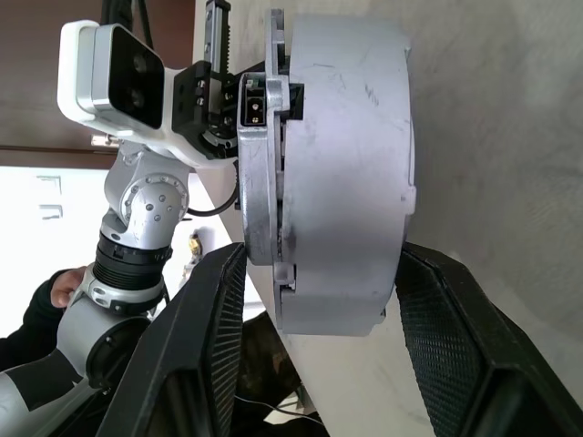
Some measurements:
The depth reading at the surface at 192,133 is 20.8 cm.
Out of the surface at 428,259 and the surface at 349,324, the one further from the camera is the surface at 349,324.
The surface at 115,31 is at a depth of 16.1 cm.
